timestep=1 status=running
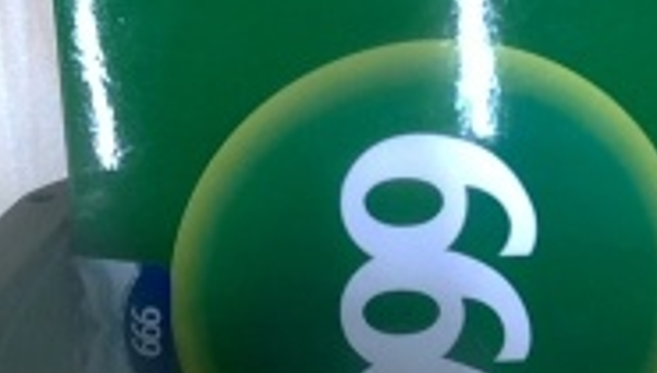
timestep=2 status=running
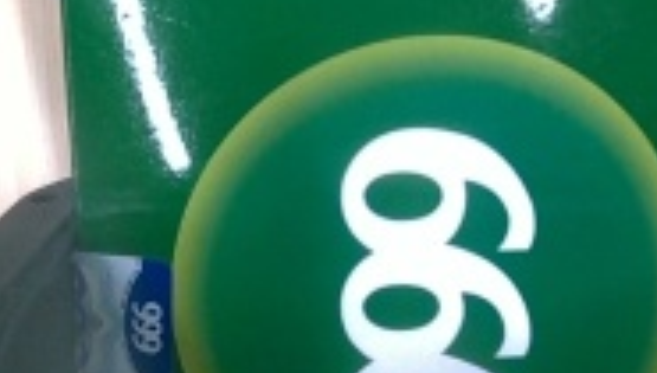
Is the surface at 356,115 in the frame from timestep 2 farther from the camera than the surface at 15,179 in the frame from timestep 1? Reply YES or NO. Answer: NO.
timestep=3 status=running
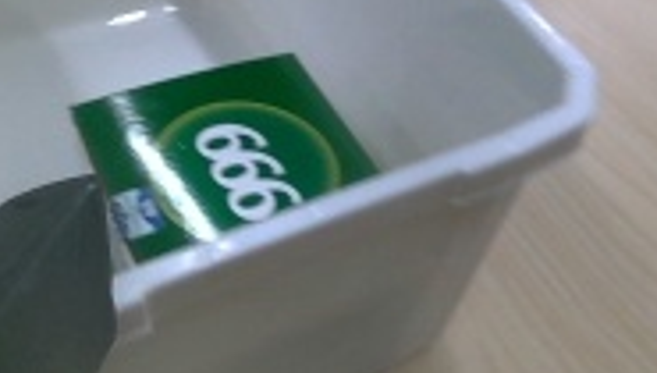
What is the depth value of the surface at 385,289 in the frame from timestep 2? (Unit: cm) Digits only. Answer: 8.0
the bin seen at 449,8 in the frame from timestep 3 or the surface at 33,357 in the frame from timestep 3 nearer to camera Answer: surface at 33,357 in the frame from timestep 3
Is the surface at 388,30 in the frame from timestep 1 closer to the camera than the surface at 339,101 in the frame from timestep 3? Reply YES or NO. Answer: YES.
